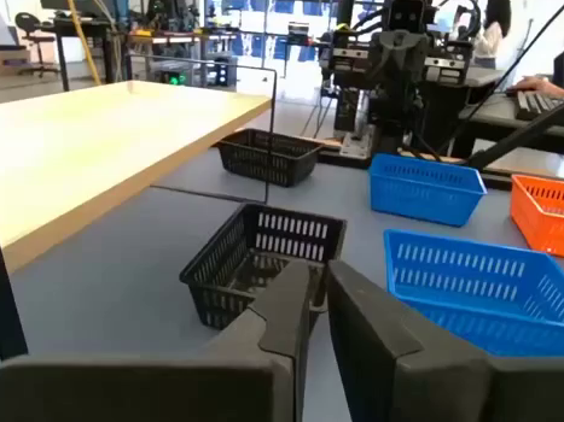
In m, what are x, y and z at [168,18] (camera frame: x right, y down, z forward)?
(-1.332, -2.256, 4.551)

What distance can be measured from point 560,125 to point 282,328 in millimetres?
1051

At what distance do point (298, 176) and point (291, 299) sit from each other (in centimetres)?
55.4

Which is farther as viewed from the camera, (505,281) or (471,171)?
(471,171)

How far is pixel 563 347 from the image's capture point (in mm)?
288

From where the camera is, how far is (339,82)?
1.884ft

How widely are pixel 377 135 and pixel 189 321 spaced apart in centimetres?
52.8

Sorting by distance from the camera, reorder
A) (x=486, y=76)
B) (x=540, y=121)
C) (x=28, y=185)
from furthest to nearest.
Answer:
(x=486, y=76) > (x=540, y=121) > (x=28, y=185)

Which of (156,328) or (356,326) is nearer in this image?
(356,326)

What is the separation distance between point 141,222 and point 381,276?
28.8cm

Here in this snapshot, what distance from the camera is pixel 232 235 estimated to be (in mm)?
385

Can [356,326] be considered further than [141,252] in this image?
No

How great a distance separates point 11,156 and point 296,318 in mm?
236

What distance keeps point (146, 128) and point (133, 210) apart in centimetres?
22.4

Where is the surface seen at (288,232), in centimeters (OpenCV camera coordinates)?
(0.6, 2.3, 41.6)

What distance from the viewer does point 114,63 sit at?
4.20 m

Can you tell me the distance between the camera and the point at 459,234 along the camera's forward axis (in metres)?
0.51

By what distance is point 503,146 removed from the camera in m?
0.67

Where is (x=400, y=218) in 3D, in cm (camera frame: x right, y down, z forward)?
(16.5, 1.1, 54.7)

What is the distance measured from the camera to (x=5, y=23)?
4.71 metres

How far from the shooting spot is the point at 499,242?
1.647 ft

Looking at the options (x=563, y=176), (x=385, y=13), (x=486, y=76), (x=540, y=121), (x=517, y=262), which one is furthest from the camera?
(x=486, y=76)

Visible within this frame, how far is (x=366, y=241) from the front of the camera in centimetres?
47.7
